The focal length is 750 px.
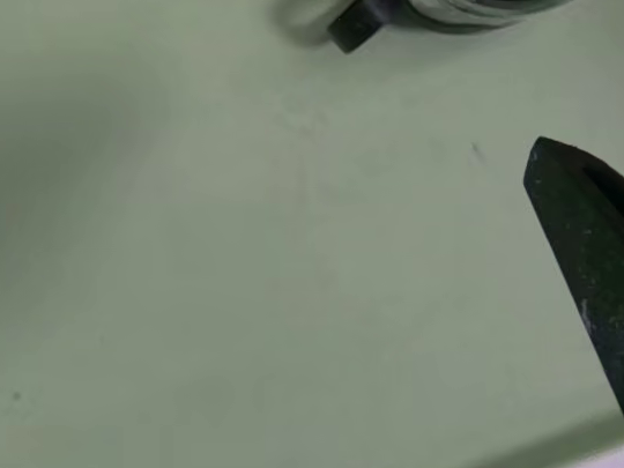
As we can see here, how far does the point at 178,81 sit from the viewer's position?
9.96 inches

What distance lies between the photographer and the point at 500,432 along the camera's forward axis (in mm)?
289

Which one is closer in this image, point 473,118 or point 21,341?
point 21,341

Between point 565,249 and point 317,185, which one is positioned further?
point 317,185

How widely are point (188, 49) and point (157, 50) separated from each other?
0.036 feet

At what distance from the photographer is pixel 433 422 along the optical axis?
28.2 centimetres

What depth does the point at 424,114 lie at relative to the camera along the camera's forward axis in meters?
0.274

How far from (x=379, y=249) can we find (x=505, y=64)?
81mm

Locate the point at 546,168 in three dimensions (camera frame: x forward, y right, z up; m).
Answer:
(0.126, 0.036, 0.011)

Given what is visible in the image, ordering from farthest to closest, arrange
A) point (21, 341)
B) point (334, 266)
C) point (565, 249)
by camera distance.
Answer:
point (334, 266), point (21, 341), point (565, 249)

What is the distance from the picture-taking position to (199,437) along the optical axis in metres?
0.263

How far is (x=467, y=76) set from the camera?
277 mm

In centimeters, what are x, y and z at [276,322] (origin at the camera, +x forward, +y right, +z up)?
(26.7, -1.3, -3.1)

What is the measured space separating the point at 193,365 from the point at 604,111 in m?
0.176

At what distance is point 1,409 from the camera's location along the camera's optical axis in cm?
24.6

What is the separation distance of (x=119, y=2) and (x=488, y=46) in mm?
133

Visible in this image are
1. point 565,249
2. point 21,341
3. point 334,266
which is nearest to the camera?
point 565,249

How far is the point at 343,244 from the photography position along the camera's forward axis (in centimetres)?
27.0

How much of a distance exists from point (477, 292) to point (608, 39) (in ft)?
0.344

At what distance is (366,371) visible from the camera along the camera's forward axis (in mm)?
275

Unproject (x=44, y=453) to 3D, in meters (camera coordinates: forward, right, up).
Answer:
(0.250, -0.092, -0.076)

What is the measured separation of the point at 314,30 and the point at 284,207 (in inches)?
2.50

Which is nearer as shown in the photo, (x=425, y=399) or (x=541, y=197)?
(x=541, y=197)
